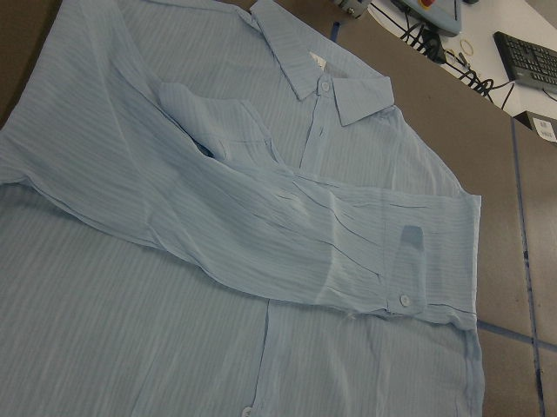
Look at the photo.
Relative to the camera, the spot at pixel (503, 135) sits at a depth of 0.702 meters.
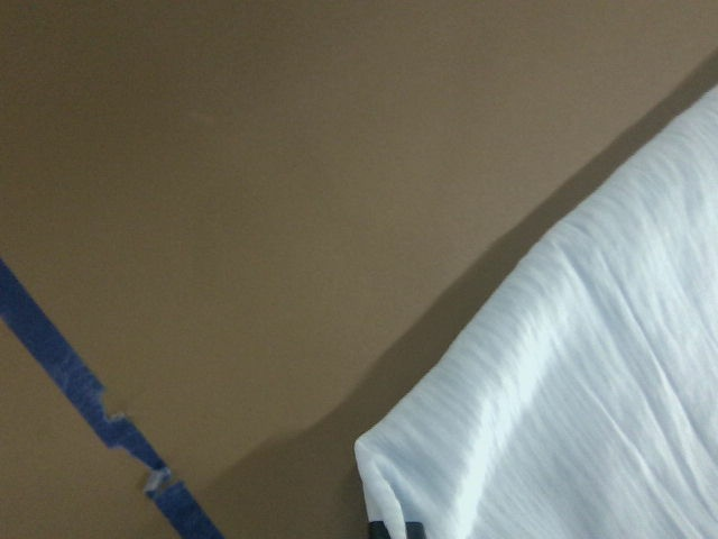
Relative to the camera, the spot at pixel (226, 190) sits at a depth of 0.169 meters.
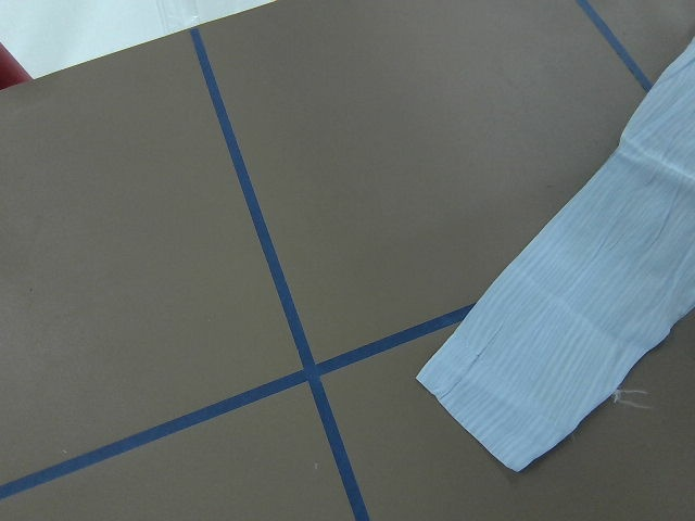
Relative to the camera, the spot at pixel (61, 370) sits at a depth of 0.422 meters.
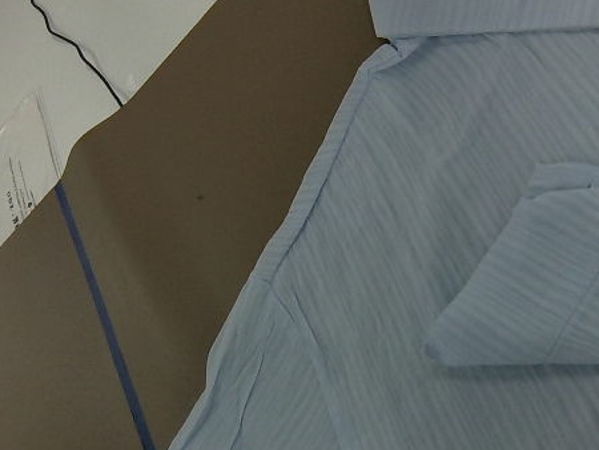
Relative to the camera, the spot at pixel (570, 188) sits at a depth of 0.285 meters.
